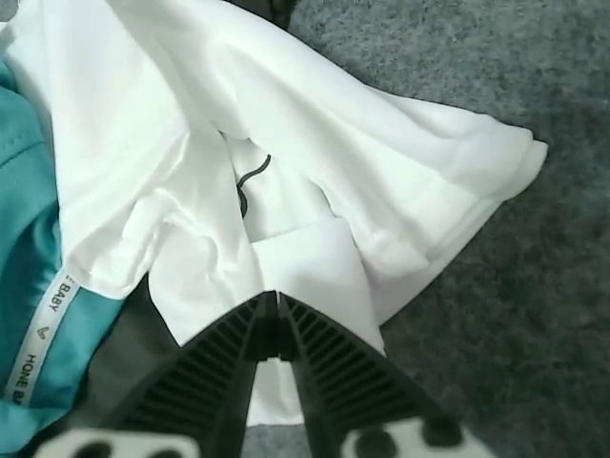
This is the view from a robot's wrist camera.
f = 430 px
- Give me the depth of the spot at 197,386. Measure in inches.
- about 4 inches
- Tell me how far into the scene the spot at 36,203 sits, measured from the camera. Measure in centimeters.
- about 16 centimeters
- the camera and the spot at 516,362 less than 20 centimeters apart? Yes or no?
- yes
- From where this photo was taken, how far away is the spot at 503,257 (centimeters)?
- about 15 centimeters
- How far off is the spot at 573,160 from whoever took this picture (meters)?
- about 0.15 meters
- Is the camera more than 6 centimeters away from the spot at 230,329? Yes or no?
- yes
